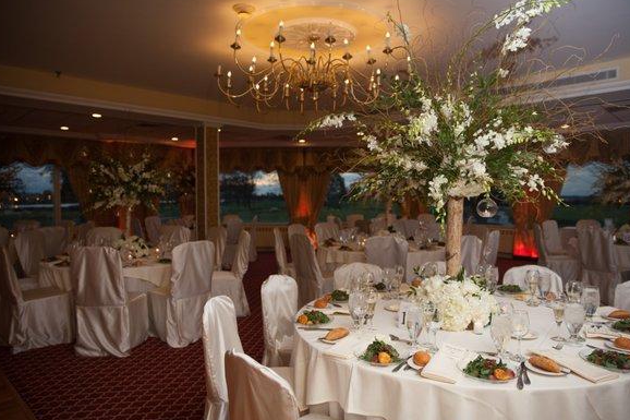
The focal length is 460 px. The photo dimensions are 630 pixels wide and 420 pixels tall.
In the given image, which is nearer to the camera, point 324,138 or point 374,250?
point 374,250

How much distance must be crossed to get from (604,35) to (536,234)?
12.7ft

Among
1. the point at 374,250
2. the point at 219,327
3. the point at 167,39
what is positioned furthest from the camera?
the point at 374,250

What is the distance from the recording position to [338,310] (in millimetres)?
3038

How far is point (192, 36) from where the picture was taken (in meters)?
4.62

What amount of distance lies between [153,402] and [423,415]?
8.17 ft

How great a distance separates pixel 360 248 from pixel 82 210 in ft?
25.8

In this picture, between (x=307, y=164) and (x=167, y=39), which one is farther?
(x=307, y=164)

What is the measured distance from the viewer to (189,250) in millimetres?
4959

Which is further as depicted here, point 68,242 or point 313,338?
point 68,242

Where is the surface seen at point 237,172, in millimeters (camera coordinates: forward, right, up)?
(13520, -2282, 1085)

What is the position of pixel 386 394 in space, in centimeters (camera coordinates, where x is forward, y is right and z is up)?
(206, 32, -82)

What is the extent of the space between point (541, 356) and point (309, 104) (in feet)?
22.1

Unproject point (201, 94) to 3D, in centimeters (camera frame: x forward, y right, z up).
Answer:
(755, -186, 189)

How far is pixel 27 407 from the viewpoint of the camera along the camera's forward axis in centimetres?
356

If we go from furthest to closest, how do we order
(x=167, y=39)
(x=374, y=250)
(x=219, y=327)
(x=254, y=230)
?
1. (x=254, y=230)
2. (x=374, y=250)
3. (x=167, y=39)
4. (x=219, y=327)

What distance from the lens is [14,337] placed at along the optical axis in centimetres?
468

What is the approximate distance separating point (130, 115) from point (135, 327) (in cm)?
371

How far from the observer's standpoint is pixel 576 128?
263 cm

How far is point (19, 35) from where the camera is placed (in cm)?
460

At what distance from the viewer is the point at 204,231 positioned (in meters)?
8.51

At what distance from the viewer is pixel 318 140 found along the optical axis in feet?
38.1

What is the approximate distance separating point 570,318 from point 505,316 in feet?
1.47
